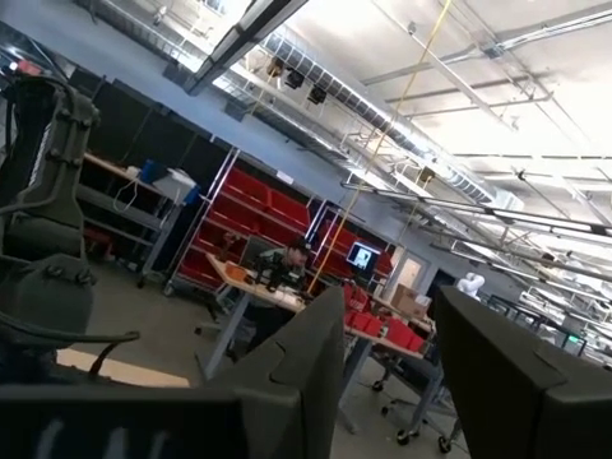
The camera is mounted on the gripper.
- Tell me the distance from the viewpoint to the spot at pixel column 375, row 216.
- 17.3 ft.
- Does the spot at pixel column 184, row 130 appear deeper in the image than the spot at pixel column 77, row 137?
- Yes.
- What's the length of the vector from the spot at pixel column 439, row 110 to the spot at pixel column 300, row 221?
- 6.4 ft.
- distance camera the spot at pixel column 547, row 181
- 14.1 ft.
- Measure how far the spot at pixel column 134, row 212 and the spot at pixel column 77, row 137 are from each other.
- 13.6 ft.
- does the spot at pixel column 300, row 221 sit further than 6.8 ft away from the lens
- Yes.
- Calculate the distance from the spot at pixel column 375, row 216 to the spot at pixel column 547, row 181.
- 6.7 ft.
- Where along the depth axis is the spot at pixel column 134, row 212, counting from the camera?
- 14.4 ft.
